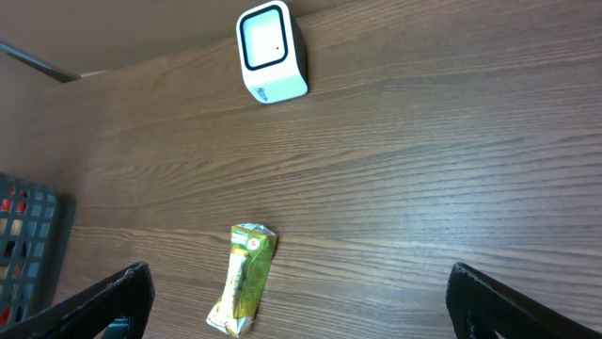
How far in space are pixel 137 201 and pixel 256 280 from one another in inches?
12.25

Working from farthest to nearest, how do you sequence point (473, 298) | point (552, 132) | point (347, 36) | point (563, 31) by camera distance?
point (347, 36)
point (563, 31)
point (552, 132)
point (473, 298)

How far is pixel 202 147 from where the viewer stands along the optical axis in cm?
54.1

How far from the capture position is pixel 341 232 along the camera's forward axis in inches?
15.56

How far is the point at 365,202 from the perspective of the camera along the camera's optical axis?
39.3 cm

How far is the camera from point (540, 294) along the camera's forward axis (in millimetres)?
296

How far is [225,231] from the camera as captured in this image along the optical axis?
47.0 centimetres

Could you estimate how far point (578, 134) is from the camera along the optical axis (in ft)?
1.05

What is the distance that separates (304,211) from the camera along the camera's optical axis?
1.395ft

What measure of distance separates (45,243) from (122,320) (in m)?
0.67

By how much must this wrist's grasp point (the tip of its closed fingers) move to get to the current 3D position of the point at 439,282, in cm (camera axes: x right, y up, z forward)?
(15.6, -9.1, 23.9)

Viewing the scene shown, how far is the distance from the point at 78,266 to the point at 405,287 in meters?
0.60

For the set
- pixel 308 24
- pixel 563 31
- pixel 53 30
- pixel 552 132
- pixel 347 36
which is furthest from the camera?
pixel 53 30

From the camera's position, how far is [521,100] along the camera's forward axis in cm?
35.1

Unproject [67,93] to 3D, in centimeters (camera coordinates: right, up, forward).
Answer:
(-61.2, 19.7, 80.1)

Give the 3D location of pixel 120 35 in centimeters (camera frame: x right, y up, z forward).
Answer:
(-38.4, 28.8, 65.5)

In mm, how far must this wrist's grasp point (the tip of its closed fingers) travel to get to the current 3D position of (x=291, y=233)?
334

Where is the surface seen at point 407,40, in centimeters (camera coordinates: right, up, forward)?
(15.6, 18.2, 43.3)

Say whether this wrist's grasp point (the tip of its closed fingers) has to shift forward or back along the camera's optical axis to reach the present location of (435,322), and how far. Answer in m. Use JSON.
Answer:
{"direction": "forward", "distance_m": 0.230}

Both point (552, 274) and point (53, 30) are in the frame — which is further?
point (53, 30)

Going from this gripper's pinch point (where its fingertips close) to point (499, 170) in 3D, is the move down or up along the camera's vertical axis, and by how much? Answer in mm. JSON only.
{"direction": "up", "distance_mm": 32}

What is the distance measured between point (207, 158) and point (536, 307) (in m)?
0.51

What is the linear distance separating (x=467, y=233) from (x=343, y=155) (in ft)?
0.58

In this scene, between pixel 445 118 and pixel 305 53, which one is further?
pixel 305 53

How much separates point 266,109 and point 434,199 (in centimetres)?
28.9

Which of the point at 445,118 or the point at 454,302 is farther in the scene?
the point at 445,118

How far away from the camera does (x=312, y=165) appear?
440 mm
